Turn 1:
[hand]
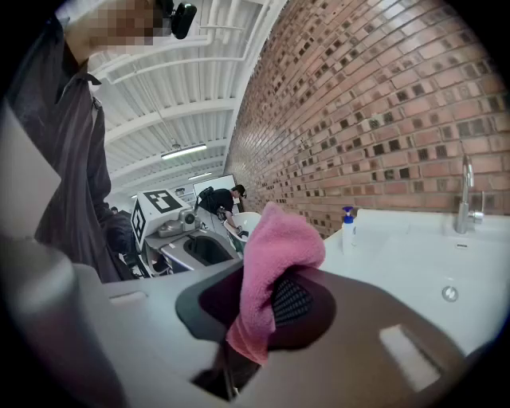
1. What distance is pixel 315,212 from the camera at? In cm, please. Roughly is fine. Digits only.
92
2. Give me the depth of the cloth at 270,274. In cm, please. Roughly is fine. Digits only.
7
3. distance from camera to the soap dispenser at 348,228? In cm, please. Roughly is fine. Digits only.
34
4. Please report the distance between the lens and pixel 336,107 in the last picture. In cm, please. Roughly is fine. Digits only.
49
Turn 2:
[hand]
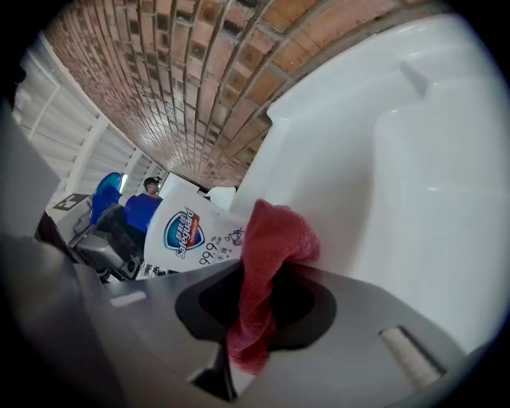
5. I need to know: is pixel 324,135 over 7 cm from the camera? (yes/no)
yes
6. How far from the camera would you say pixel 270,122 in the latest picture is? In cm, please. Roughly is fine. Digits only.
32
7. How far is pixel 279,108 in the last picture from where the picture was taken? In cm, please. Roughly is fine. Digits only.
23
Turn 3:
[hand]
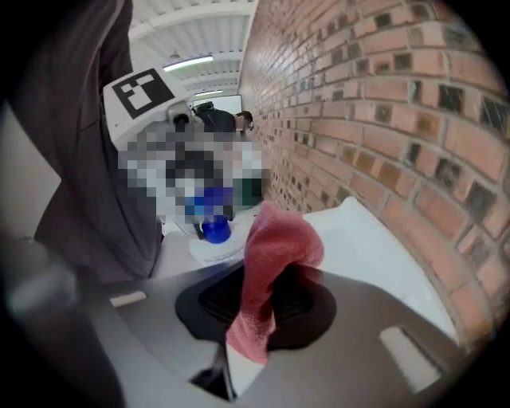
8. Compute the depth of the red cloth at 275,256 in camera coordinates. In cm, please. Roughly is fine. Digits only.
7
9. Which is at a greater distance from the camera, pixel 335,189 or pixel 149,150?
pixel 335,189
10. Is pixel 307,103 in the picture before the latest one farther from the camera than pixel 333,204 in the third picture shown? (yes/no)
no
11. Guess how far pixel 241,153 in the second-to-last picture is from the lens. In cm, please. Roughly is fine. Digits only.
58
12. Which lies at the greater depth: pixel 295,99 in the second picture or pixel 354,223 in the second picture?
pixel 295,99 in the second picture
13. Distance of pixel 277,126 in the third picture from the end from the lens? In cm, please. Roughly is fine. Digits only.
105
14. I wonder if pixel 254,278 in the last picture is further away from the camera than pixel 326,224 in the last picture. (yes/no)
no
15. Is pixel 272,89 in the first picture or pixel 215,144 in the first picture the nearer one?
pixel 272,89 in the first picture
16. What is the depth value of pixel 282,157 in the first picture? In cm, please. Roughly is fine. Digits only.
113
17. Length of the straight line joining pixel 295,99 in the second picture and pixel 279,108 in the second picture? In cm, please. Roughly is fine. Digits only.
5
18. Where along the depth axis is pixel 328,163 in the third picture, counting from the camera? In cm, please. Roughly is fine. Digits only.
38
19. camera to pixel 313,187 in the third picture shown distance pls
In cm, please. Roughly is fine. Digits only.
50
